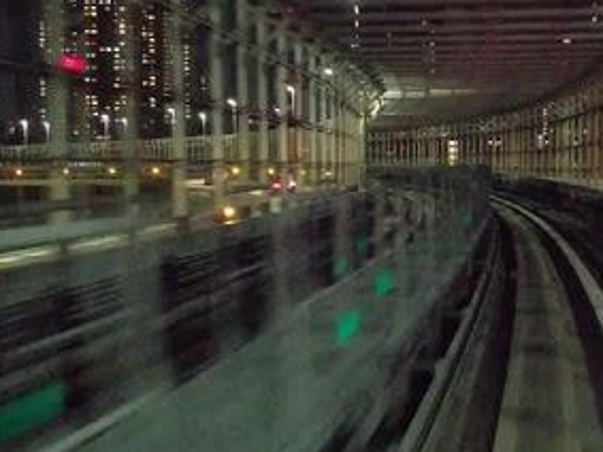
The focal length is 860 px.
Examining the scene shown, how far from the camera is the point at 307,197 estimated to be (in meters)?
18.0

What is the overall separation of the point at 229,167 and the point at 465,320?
5.69m

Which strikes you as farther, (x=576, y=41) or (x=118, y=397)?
(x=576, y=41)

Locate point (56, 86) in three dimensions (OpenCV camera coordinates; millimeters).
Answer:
(-2524, -1458, 9112)

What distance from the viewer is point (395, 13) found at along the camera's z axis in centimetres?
1571

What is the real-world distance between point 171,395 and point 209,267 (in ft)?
20.9

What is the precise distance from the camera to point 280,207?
15842mm

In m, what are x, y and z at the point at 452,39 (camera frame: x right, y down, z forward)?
(3.40, -4.19, 18.86)

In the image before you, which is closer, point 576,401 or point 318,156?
point 576,401

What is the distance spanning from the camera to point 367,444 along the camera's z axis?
5.01 meters

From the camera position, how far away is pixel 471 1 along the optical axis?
14.3m

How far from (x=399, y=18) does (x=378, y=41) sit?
11.1 ft

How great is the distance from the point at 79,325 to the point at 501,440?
368 centimetres

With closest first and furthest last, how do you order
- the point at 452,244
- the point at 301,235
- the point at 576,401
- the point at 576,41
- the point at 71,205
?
the point at 576,401 < the point at 71,205 < the point at 452,244 < the point at 301,235 < the point at 576,41

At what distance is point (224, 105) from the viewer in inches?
542

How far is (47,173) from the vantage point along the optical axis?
30.2 feet

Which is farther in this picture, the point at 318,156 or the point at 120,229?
the point at 318,156

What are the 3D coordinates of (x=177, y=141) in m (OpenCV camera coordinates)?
(-1.67, -1.16, 11.90)

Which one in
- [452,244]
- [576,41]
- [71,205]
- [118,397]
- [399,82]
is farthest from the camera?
[399,82]

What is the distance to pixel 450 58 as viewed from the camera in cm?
2216

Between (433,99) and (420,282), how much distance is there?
88.7 feet

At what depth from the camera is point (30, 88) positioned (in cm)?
877

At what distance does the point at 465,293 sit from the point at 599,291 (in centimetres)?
271
